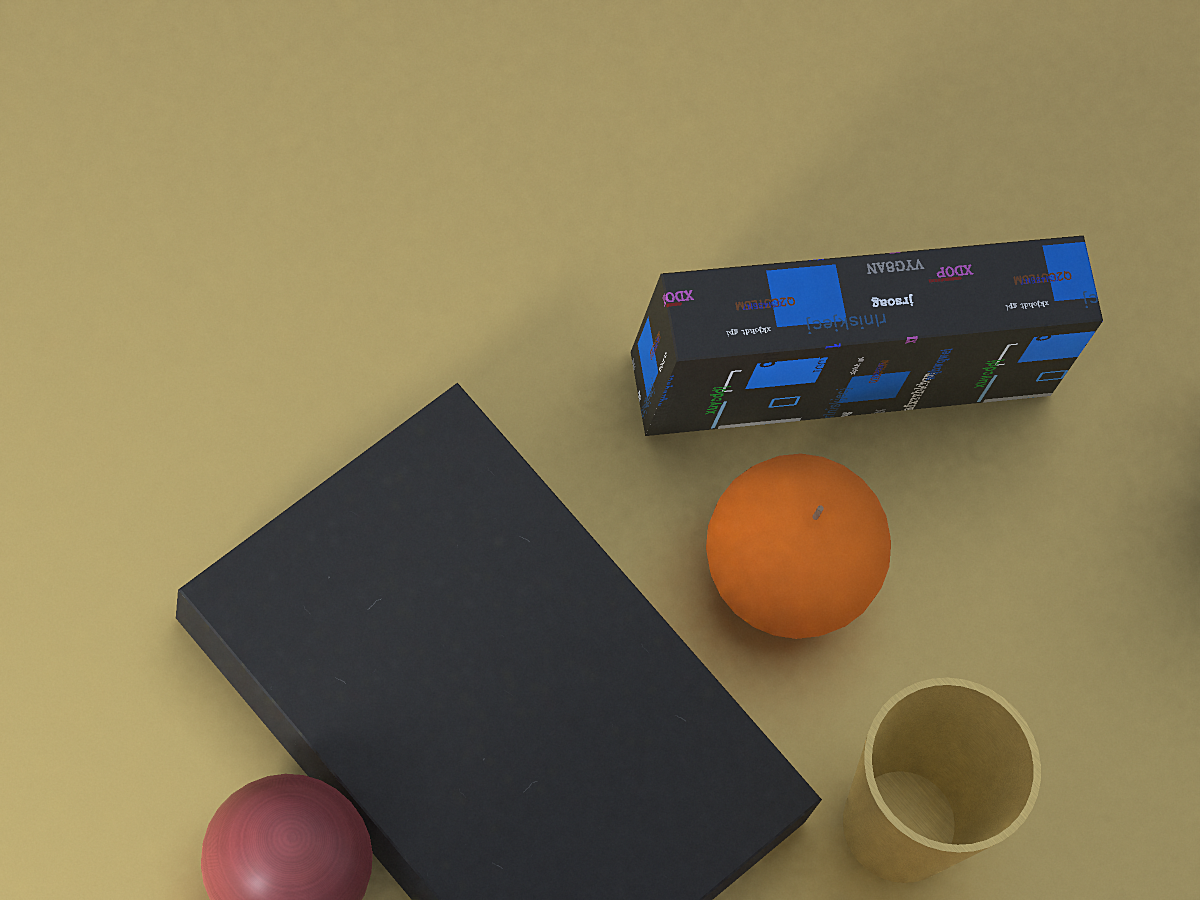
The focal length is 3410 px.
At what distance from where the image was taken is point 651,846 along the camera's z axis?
135.0 centimetres

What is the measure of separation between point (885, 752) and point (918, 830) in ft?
0.14

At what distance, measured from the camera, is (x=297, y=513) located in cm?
137.9

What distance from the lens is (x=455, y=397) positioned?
1408 millimetres

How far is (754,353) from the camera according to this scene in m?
1.38

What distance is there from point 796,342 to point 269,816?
288mm

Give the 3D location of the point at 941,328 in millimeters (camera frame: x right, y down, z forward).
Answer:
(140, -50, 1399)

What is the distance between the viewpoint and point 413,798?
134.3 centimetres

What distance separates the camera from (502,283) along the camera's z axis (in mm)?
1471

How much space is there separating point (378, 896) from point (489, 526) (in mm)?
156

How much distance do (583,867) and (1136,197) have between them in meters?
0.42

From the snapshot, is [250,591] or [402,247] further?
[402,247]

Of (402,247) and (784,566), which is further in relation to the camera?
(402,247)

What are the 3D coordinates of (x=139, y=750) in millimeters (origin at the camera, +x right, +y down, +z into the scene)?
(-185, 121, 1373)

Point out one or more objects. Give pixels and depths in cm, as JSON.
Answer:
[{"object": "cup", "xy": [939, 779], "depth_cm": 140.6}]

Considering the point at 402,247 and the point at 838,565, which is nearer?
the point at 838,565

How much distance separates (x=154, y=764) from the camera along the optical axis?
137.2 cm

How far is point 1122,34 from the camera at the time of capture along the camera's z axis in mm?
1560
